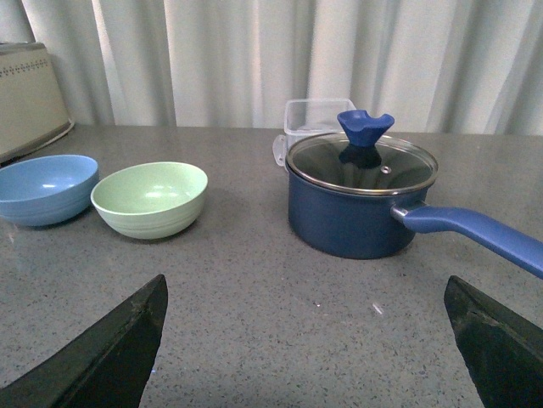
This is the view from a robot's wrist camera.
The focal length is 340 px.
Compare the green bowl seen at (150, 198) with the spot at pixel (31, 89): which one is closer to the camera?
the green bowl seen at (150, 198)
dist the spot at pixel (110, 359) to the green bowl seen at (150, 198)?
about 41.1 cm
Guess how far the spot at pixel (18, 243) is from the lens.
about 39.8 cm
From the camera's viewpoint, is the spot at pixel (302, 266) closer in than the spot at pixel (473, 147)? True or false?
true
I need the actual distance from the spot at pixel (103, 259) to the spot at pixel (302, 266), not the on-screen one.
about 22.1 cm
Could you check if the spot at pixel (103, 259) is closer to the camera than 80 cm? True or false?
true
